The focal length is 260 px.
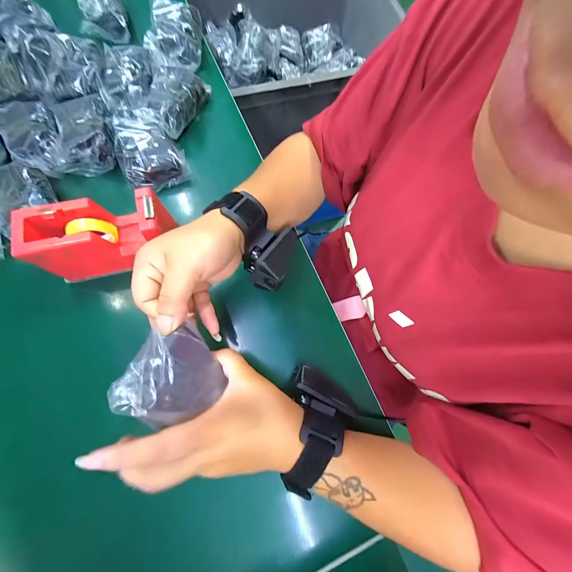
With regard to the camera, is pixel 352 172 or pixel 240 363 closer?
pixel 240 363

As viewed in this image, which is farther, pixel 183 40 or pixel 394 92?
pixel 183 40

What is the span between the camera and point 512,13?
14.7 centimetres

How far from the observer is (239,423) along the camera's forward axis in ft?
0.61

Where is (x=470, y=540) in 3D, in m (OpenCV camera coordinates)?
(0.144, 0.198, 0.202)

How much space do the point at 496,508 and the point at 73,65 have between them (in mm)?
639

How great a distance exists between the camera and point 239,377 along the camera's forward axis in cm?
21.4

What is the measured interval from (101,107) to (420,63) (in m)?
0.37

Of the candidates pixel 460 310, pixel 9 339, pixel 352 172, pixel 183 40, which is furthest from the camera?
pixel 183 40

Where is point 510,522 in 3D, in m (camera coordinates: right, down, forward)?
(0.147, 0.154, 0.169)

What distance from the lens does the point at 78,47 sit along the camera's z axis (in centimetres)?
34.6

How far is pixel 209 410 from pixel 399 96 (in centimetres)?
28.2

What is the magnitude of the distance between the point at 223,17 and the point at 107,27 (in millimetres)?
459

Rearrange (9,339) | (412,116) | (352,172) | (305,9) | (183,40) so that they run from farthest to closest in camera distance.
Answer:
(305,9)
(183,40)
(9,339)
(352,172)
(412,116)

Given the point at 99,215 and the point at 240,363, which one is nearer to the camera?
the point at 240,363

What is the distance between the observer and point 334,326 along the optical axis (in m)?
0.32

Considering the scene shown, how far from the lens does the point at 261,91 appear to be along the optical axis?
0.52m

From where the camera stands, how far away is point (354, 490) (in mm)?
198

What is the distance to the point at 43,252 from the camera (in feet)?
0.77

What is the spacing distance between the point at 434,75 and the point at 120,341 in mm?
435

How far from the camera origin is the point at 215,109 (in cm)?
38.5

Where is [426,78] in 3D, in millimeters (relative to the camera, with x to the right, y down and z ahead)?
(101, -149, 186)

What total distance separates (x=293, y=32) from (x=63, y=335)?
0.88m
